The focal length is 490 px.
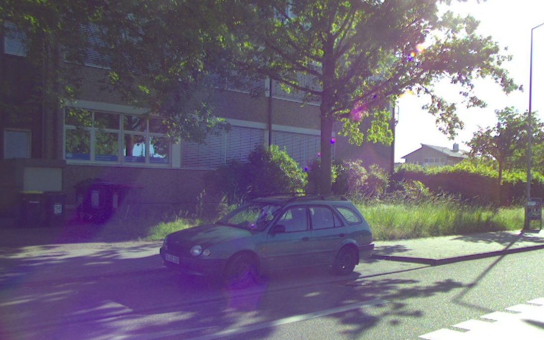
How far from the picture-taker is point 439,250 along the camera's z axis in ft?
39.6

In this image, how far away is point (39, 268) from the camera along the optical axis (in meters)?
8.15

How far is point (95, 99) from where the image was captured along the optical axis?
64.7ft

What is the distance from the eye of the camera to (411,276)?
358 inches

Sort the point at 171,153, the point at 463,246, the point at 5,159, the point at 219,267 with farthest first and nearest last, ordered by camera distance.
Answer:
1. the point at 171,153
2. the point at 5,159
3. the point at 463,246
4. the point at 219,267

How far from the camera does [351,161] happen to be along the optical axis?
29611mm

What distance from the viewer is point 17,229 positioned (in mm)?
13149

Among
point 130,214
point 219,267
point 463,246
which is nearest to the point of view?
point 219,267

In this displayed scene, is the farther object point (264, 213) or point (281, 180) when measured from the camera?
point (281, 180)

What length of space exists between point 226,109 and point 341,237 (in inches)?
615

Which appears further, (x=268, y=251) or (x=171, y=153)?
(x=171, y=153)

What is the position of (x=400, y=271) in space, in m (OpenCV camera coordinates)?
(2.57, 1.97, 9.78)

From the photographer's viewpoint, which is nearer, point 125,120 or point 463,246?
point 463,246

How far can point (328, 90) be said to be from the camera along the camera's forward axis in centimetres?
1679

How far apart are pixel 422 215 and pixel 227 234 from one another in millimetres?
11262

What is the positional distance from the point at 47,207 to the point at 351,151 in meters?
18.7

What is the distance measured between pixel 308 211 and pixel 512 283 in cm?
371

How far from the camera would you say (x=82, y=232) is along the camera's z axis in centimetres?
1279

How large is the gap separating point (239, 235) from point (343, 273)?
8.27ft

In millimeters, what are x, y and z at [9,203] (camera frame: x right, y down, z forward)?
(-8116, 984, 15192)

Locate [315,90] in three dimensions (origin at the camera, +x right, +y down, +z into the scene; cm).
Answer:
(151, -261, 1704)

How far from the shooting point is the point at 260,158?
18234 mm

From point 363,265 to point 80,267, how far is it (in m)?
5.44
